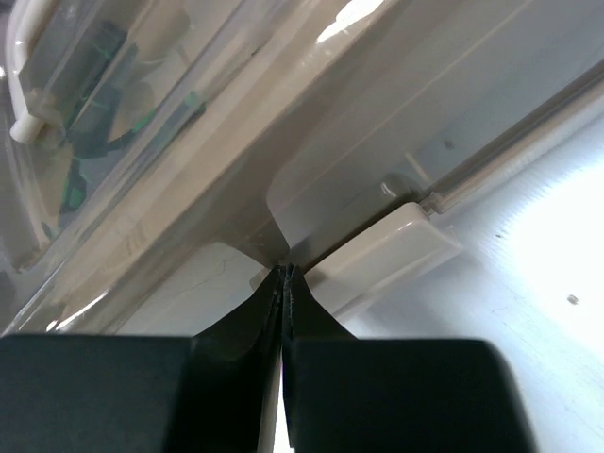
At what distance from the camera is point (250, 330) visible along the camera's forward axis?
82 millimetres

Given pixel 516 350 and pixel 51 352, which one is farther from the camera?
pixel 516 350

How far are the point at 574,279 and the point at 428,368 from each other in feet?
0.804

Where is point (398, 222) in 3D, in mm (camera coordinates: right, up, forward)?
(37, 4, 143)

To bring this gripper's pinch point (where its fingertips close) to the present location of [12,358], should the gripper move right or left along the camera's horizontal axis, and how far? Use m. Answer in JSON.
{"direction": "left", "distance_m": 0.019}

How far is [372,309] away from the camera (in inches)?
11.32

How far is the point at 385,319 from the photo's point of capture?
11.11 inches

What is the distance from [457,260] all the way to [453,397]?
9.71 inches

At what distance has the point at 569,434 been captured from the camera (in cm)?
21.9

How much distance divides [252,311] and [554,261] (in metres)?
0.216

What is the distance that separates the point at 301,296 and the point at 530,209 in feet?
0.655

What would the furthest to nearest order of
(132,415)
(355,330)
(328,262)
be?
(355,330), (328,262), (132,415)

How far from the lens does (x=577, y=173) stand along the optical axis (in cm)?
22.4

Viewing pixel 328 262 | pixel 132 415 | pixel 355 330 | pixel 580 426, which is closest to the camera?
pixel 132 415

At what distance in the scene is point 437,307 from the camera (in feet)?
0.862

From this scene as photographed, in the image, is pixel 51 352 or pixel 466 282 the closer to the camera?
pixel 51 352

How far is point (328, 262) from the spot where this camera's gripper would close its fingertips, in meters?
0.018

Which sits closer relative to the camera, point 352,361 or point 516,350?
point 352,361

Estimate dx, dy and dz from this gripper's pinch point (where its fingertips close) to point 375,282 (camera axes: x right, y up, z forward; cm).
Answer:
(3.8, -0.5, 1.1)

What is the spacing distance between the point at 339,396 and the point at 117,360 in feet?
0.064

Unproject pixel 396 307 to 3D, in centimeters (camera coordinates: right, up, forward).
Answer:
(7.1, -5.6, 27.8)

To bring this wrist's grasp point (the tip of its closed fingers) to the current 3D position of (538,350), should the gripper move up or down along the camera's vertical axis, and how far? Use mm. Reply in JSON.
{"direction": "down", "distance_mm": 58}

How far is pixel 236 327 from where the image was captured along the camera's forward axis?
84 millimetres

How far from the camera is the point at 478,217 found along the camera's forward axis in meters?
0.252

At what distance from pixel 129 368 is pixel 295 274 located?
0.099 m

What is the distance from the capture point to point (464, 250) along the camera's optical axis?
0.256 m

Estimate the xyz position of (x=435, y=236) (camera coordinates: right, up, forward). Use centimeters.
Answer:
(5.3, -0.2, 14.8)
